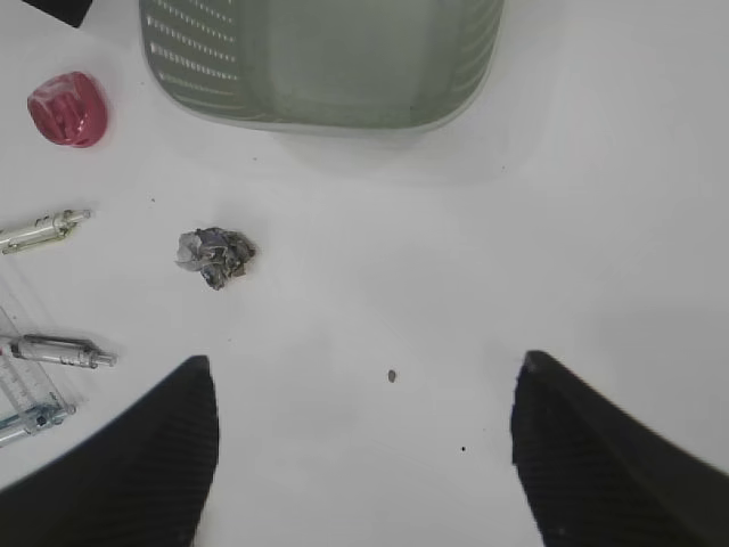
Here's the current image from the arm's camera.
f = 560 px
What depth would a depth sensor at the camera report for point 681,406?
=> 31.0cm.
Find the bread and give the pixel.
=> No bread in this image.
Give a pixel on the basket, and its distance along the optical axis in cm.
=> 320,58, 31.8cm
